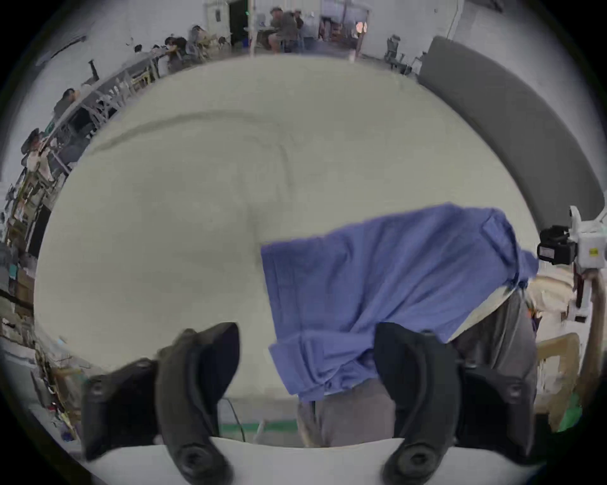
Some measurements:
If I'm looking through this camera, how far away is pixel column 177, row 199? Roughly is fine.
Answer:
~22 centimeters.
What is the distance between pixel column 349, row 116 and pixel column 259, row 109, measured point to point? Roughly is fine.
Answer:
~20 centimeters.
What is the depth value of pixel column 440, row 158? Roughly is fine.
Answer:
~33 centimeters.
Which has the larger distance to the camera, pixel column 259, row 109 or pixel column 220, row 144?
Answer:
Pixel column 259, row 109.
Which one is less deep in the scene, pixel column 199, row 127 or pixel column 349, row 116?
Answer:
Pixel column 199, row 127.
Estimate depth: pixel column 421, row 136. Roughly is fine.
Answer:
~36 centimeters.
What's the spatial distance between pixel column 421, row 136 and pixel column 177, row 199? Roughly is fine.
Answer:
~56 centimeters.
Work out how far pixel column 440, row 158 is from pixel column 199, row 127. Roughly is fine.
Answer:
~56 centimeters.
